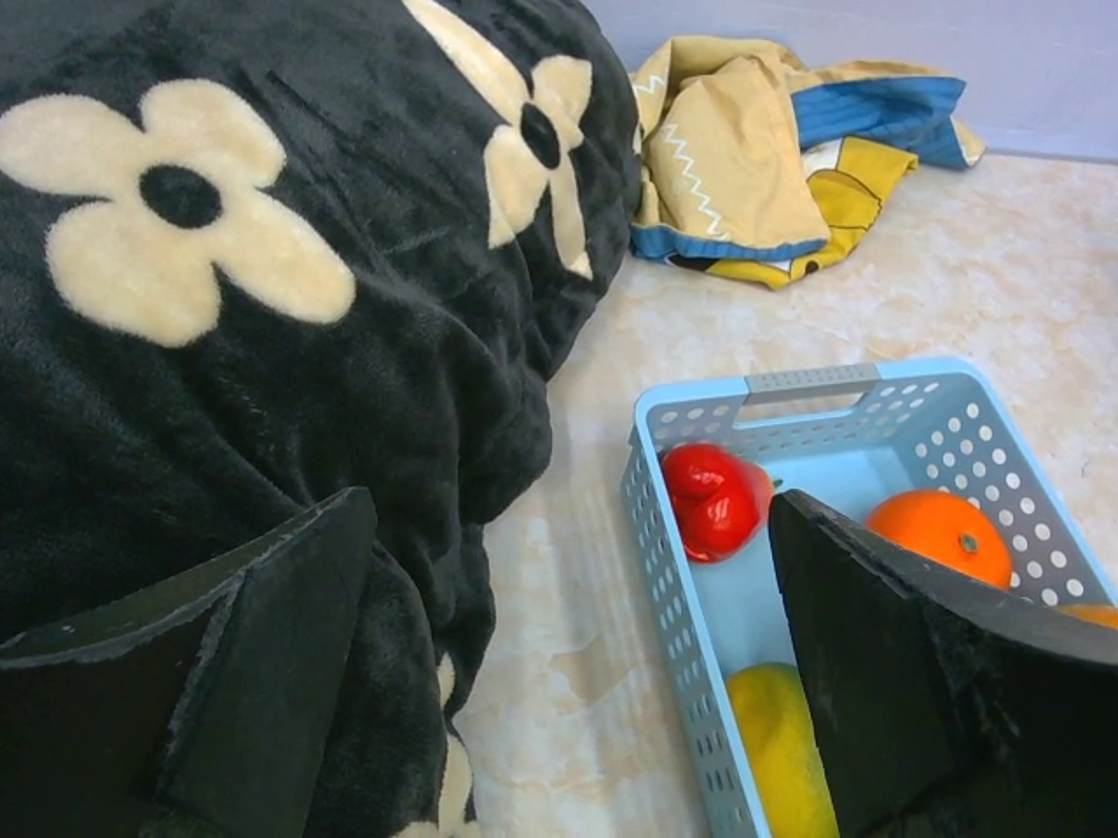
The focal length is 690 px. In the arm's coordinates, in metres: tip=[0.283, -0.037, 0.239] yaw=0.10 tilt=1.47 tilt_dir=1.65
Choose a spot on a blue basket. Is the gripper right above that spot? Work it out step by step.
Blue basket: pixel (926, 426)
Where the gripper would land: (514, 714)
Offset right in the picture: about 0.242 m
Offset up in the picture: about 0.165 m
Picture right, in the arm's axes = (cos(yaw), sin(yaw)) = (cos(0.10), sin(0.10)) = (0.995, 0.100)
Picture up, in the arm's axes = (-sin(yaw), cos(yaw)) = (-0.100, 0.995)
Move = offset right * picture right + offset up * picture up = 0.242 * (0.995, 0.100) + 0.165 * (-0.100, 0.995) = (0.224, 0.188) m
Goal = tip + move = (0.283, -0.037) + (0.224, 0.188) = (0.507, 0.151) m
Distance to move = sqrt(0.224^2 + 0.188^2) = 0.292 m
Lined up (within 0.02 m)? 0.292 >= 0.02, so no
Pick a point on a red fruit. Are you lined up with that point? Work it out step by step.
Red fruit: pixel (720, 493)
Where the gripper would land: (514, 714)
Offset right in the picture: about 0.097 m
Offset up in the picture: about 0.099 m
Picture right, in the arm's axes = (cos(yaw), sin(yaw)) = (cos(0.10), sin(0.10)) = (0.995, 0.100)
Picture up, in the arm's axes = (-sin(yaw), cos(yaw)) = (-0.100, 0.995)
Move = offset right * picture right + offset up * picture up = 0.097 * (0.995, 0.100) + 0.099 * (-0.100, 0.995) = (0.087, 0.108) m
Goal = tip + move = (0.283, -0.037) + (0.087, 0.108) = (0.370, 0.071) m
Distance to move = sqrt(0.087^2 + 0.108^2) = 0.139 m
Lined up (within 0.02 m)? 0.139 >= 0.02, so no
